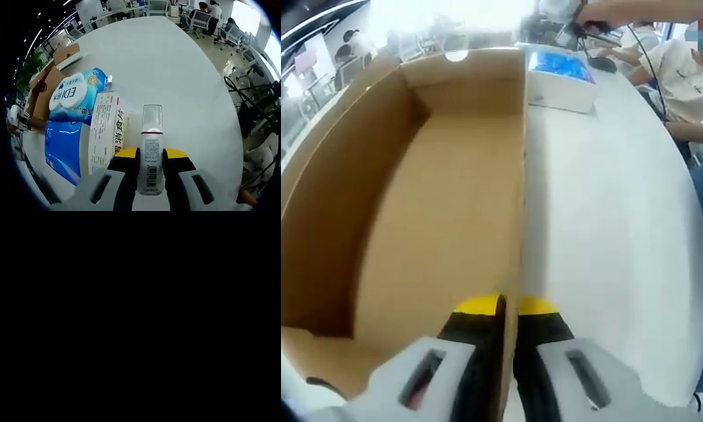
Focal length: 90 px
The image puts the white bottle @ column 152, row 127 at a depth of 10.9cm.
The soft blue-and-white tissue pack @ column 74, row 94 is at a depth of 10.2cm.
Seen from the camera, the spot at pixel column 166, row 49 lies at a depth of 23.0cm.
